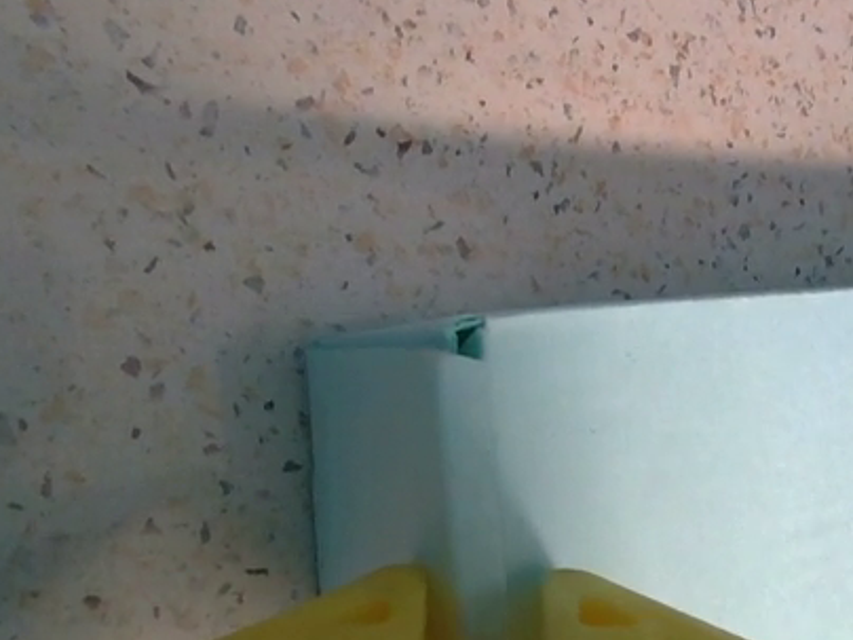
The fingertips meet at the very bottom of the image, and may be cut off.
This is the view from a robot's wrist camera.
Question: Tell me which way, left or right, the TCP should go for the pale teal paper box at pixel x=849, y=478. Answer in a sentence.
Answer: Pretty sure it's right.

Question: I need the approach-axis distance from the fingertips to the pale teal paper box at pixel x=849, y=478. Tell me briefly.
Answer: Still 32 millimeters.

